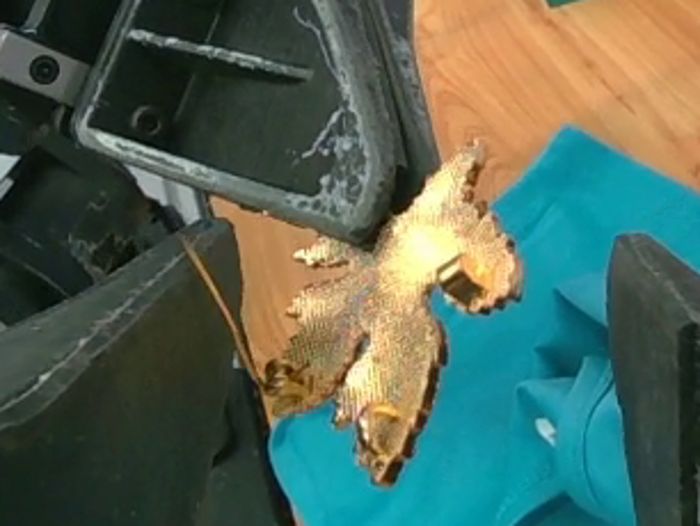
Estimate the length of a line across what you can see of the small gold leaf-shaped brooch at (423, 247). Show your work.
True size ≈ 4.1 cm
Edge pixels: (323, 399), (484, 155)
Apparent size = √((484 - 323)² + (399 - 155)²) = 292 px
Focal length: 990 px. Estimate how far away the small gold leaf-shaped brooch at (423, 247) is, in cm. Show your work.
Depth = focal length · true size / apparent size = 990 · 4.1 / 292 = 13.9 cm
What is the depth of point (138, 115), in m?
0.19
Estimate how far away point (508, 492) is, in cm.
36.3
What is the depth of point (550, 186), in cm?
53.5
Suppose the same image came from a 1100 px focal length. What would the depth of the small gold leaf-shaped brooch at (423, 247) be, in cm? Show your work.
Depth = focal length · true size / apparent size = 1100 · 4.1 / 292 = 15.4 cm
